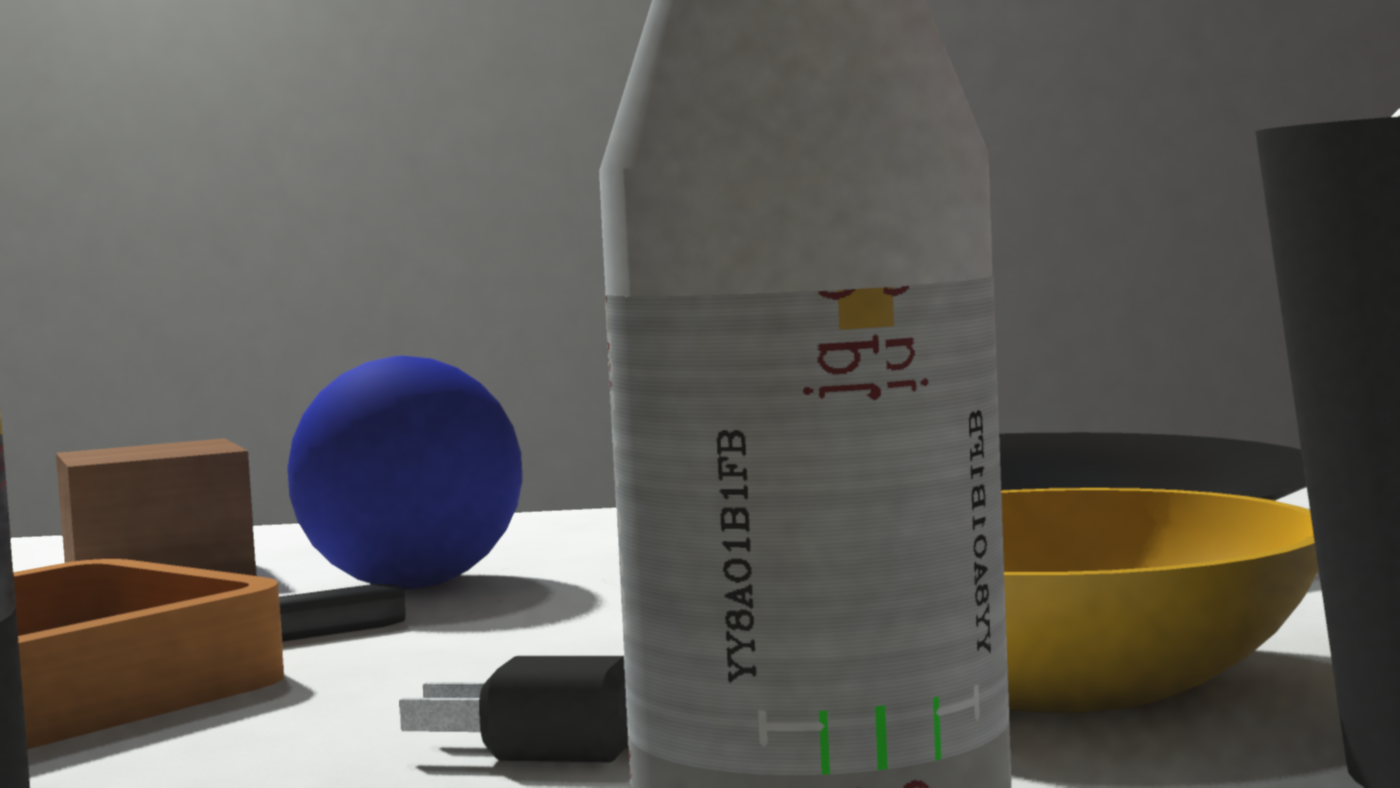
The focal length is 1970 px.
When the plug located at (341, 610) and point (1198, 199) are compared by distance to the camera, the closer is the plug located at (341, 610).
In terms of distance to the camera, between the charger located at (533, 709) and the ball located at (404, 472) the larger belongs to the ball.
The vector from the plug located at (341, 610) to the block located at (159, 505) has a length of 10.8cm.
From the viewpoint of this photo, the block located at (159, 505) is 58.3cm away.
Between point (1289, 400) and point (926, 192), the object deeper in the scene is point (1289, 400).
